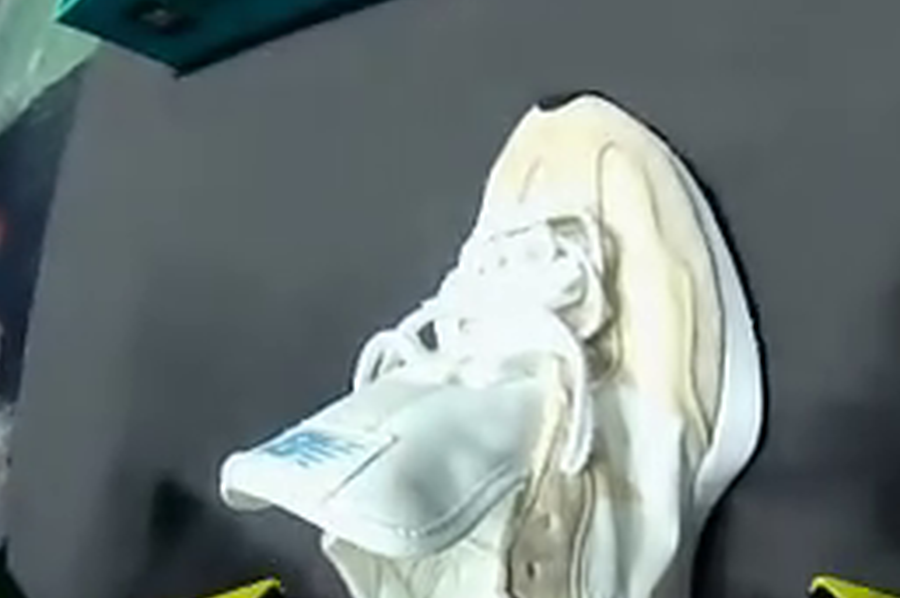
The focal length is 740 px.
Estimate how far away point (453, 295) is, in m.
0.246
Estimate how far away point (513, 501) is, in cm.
20.0
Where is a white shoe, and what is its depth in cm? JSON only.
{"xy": [527, 452], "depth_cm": 20.2}
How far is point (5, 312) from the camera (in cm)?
319.7
